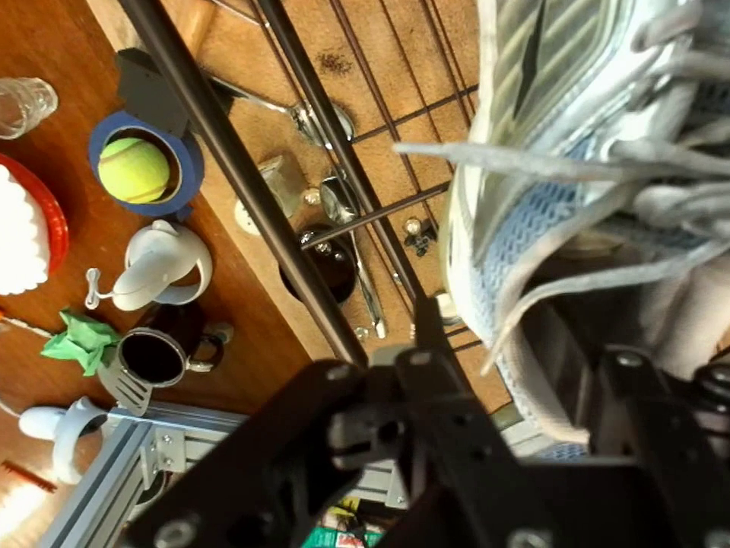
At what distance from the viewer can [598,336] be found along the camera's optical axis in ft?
0.470

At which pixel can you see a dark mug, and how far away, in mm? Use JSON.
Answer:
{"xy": [185, 328], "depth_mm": 625}

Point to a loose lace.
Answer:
(443,153)

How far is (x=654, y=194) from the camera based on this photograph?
0.118 meters

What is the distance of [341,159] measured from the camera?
412mm

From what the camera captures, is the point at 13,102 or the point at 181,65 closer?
the point at 181,65

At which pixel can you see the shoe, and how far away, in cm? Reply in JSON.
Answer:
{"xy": [523, 217], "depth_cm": 13.3}

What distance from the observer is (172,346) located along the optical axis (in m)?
0.593

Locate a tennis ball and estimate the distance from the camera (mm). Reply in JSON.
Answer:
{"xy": [133, 171], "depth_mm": 543}

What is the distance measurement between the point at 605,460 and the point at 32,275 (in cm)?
61.5

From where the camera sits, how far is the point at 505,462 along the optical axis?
86mm

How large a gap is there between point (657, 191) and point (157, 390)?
713mm

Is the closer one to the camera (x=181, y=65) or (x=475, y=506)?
(x=475, y=506)

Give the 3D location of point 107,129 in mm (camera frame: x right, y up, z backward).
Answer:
(-247, 139, -548)

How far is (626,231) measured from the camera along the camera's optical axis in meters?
0.124

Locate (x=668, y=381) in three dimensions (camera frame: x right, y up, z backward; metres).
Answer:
(0.070, -0.025, -0.125)

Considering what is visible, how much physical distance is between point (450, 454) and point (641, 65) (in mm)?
93

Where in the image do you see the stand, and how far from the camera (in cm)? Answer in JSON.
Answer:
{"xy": [242, 175], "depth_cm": 24.2}

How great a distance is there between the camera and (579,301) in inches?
5.83

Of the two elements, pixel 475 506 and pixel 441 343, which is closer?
pixel 475 506

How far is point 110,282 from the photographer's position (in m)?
0.656

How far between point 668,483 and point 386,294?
0.540 m
